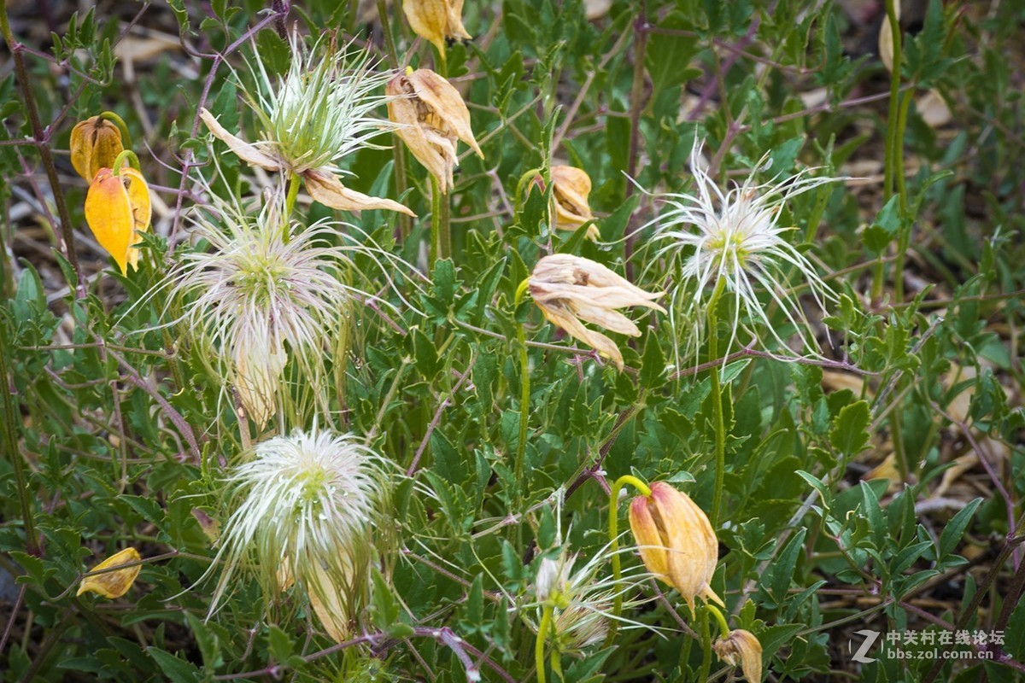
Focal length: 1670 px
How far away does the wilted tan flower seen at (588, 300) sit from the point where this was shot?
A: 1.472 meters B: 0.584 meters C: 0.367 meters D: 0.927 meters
C

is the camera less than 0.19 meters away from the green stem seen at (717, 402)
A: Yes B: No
B

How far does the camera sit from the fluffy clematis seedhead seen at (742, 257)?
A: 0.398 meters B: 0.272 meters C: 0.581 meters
A

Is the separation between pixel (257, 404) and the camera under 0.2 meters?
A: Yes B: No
B

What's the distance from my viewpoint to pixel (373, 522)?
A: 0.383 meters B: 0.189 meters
A

